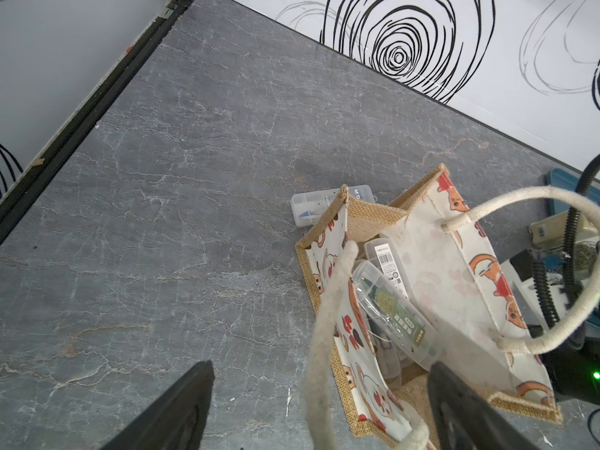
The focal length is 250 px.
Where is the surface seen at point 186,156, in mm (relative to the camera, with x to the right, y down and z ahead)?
(-150, -86, 353)

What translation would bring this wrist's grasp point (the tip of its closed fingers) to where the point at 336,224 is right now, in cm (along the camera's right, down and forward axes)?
(2.4, -5.2, 12.5)

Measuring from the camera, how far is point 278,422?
270 mm

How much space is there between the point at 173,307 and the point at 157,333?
2.7cm

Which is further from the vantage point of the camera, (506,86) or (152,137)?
(506,86)

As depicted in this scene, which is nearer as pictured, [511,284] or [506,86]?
[511,284]

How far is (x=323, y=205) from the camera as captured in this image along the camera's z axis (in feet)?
1.147

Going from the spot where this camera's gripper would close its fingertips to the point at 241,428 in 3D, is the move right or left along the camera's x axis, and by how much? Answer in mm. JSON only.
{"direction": "left", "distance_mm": 67}

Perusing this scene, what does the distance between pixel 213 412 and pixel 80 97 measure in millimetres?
437

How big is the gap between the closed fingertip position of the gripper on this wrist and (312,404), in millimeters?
17

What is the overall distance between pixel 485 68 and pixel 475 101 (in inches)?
2.61

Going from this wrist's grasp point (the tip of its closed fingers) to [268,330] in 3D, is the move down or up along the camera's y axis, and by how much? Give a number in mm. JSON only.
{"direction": "down", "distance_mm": 65}

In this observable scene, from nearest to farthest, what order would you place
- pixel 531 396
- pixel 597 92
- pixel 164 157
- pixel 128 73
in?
pixel 531 396, pixel 164 157, pixel 128 73, pixel 597 92

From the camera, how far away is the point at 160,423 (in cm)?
6.8

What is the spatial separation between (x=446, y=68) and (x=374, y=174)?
0.963ft

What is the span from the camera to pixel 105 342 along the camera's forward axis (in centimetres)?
26.8

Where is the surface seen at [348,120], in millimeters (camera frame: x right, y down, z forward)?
(86, -170, 435)

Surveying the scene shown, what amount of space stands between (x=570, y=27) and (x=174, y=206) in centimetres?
66.9

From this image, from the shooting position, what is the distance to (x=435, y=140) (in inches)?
18.33

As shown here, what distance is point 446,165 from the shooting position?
0.450m

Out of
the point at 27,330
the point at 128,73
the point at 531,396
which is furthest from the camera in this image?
the point at 128,73

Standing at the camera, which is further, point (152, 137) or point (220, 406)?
point (152, 137)

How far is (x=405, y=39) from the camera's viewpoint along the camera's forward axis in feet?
1.561

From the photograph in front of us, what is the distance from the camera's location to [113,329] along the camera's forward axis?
272mm

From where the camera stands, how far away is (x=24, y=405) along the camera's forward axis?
0.242 metres

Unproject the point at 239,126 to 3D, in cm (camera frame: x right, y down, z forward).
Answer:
(-8.9, -13.8, 38.6)

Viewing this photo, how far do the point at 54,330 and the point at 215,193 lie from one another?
0.201 meters
